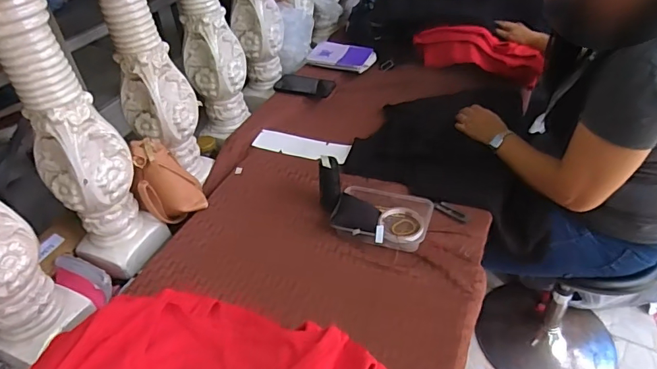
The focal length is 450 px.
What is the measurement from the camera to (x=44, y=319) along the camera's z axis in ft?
2.33

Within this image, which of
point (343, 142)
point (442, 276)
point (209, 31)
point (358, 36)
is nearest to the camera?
point (442, 276)

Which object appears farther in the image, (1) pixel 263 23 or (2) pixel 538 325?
(2) pixel 538 325

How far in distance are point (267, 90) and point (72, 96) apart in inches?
24.55

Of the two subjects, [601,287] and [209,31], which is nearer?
[209,31]

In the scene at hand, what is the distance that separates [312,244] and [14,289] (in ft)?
1.50

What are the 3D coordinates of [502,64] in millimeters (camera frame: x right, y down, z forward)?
(471, -326, 1228)

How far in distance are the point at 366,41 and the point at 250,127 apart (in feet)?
1.57

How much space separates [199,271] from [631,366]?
1.25 meters

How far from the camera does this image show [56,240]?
33.98 inches

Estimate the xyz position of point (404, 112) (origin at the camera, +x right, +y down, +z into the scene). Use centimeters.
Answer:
(19.2, -18.2, 113.8)

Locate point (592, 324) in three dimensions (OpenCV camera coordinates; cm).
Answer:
(79.8, 42.3, 139.1)

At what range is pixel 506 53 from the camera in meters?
1.22

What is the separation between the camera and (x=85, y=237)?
0.87 meters

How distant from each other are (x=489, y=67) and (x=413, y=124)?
330 millimetres

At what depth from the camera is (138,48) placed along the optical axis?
799 mm

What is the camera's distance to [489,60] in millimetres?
1243

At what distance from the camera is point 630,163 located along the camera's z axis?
773 mm

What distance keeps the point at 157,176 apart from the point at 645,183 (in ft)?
2.92

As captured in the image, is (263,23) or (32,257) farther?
(263,23)

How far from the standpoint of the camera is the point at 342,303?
28.65 inches

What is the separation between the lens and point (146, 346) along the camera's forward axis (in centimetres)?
56.6

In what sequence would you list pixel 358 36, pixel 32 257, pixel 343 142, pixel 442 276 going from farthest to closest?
pixel 358 36 → pixel 343 142 → pixel 442 276 → pixel 32 257
